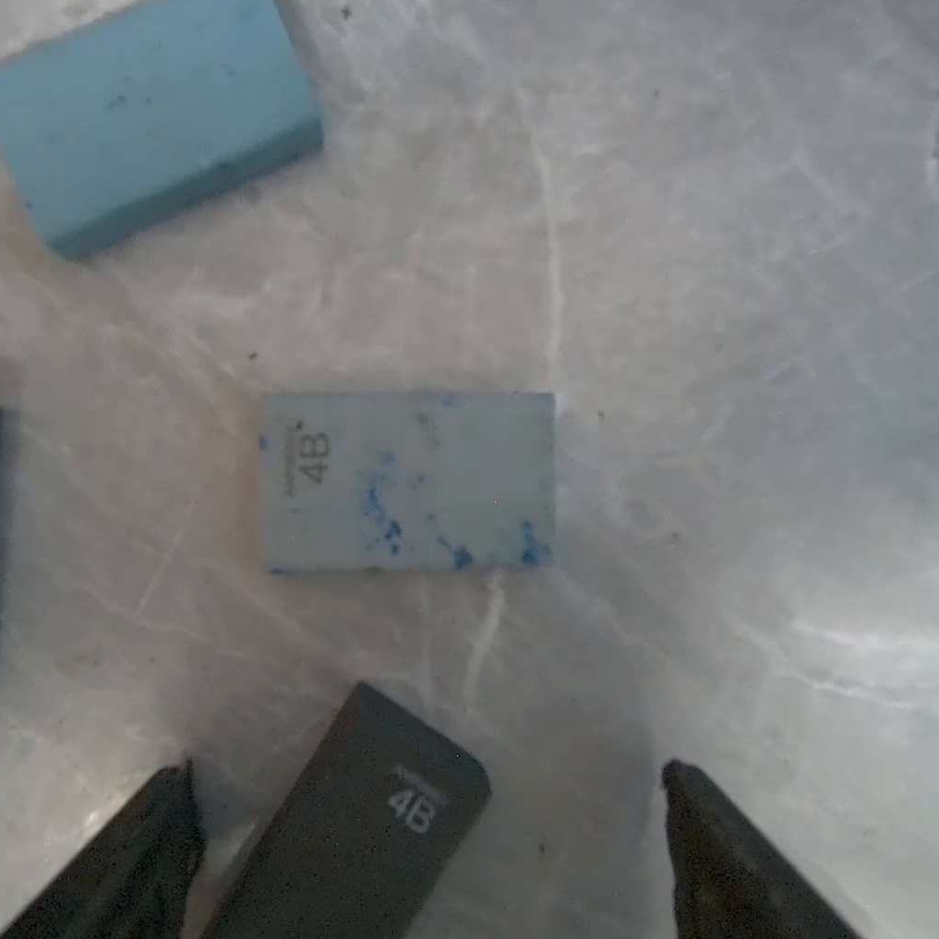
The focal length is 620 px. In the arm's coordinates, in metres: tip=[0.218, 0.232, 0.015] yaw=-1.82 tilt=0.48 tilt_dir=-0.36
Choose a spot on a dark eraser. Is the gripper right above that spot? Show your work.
Dark eraser: at (341, 856)
Where the gripper would land: (433, 803)
Offset right in the image ~ -0.014 m
Offset up in the image ~ -0.006 m
Image right, in the arm's axes = (cos(yaw), sin(yaw)) = (cos(-1.82), sin(-1.82)) = (-0.247, -0.969)
Image up, in the arm's axes = (-sin(yaw), cos(yaw)) = (0.969, -0.247)
Move = offset right * image right + offset up * image up = -0.014 * (-0.247, -0.969) + (-0.006) * (0.969, -0.247) = (-0.002, 0.015) m
Goal = tip + move = (0.218, 0.232) + (-0.002, 0.015) = (0.216, 0.247) m
Distance to move = sqrt((-0.002)**2 + 0.015**2) = 0.015 m
Lined up (within 0.02 m)? 0.015 < 0.02, so yes
